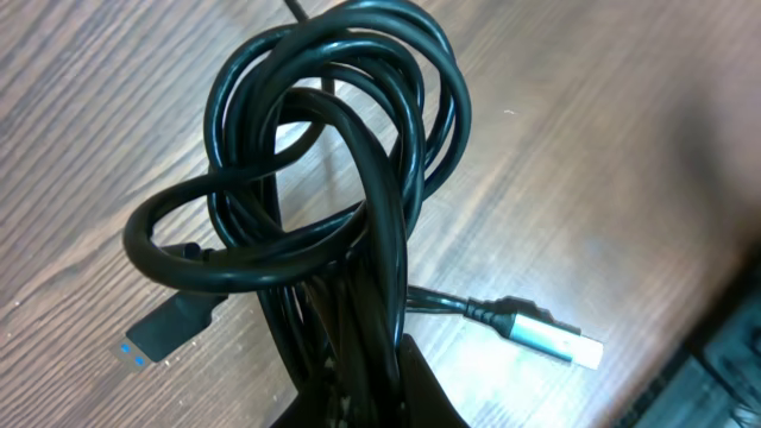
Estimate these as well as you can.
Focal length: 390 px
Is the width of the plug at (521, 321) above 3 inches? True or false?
False

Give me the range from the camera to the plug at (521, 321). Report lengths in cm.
Depth: 28.6 centimetres.

